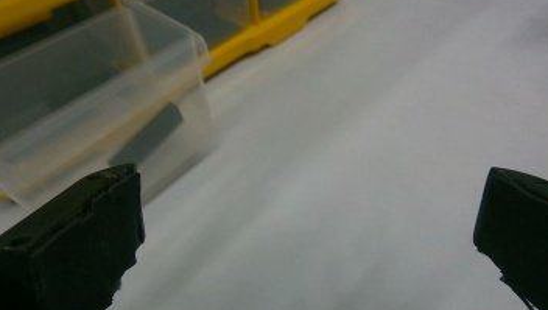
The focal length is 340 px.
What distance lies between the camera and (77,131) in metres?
0.157

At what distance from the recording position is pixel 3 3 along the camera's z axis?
0.602 ft

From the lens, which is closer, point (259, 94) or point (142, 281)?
point (142, 281)

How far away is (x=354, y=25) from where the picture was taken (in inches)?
14.55

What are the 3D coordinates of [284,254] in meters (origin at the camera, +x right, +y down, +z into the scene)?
(0.006, 0.061, 0.206)

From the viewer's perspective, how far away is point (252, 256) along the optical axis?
0.206 meters

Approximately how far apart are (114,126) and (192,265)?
93mm

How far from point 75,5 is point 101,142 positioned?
9.6 cm

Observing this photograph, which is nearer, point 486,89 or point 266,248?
point 266,248

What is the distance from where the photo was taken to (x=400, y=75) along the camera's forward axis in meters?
0.313

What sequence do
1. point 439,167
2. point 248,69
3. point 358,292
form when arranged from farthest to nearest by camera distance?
point 248,69, point 439,167, point 358,292

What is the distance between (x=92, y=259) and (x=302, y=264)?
0.498 ft

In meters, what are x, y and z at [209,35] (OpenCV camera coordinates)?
(-0.057, -0.105, 0.301)

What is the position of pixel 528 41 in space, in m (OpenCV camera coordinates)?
(0.255, -0.114, 0.337)

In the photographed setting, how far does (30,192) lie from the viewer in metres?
0.158

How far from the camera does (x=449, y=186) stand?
0.232m

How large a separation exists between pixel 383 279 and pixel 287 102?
0.165m

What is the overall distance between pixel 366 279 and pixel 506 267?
12.4 cm

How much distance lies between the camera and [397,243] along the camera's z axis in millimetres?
207

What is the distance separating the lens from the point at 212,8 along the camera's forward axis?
0.289 metres

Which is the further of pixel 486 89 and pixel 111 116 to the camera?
pixel 486 89

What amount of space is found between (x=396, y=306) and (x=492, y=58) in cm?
26.6

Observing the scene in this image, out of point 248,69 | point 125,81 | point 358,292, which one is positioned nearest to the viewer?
point 125,81
